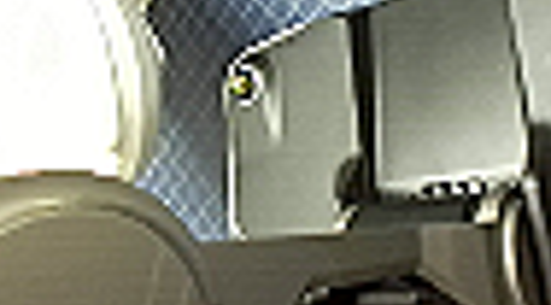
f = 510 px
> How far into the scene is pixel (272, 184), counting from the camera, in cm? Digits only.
68.5
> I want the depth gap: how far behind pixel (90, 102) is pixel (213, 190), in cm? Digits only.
39.5
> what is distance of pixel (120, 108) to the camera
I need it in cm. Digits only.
74.6
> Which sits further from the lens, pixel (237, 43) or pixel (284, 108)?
pixel (237, 43)
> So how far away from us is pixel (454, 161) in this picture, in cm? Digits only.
54.3
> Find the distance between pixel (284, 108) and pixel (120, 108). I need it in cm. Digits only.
24.8
